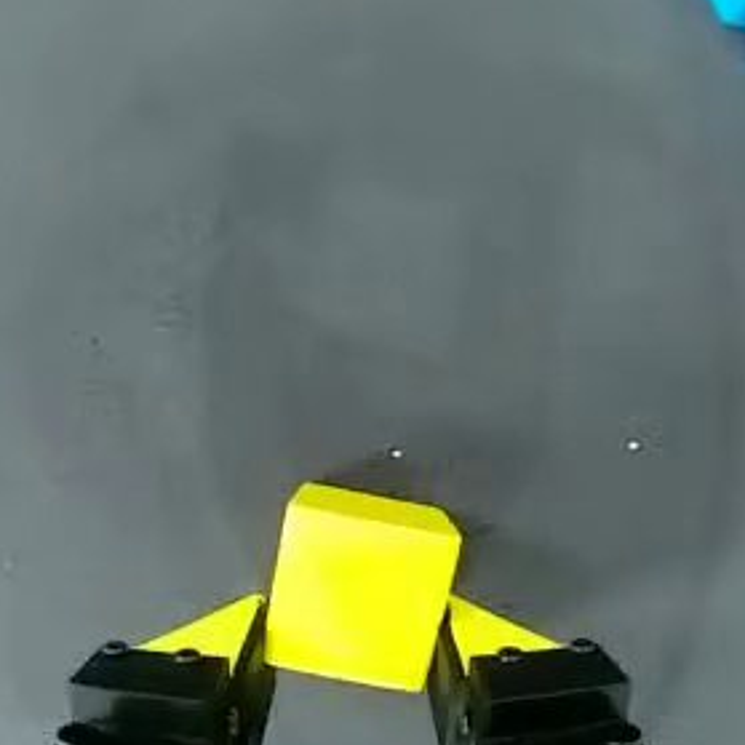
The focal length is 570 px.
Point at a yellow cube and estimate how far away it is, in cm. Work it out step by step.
Pixel: (367, 562)
Edges: (276, 571), (446, 605)
Apparent size = sqrt((446 - 276)^2 + (605 - 571)^2) = 173 px
True size: about 2.9 cm
Depth = focal length * true size / apparent size = 570 * 2.9 / 173 = 9.6 cm
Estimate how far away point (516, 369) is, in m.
0.122
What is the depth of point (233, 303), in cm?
12.3
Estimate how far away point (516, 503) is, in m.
0.121
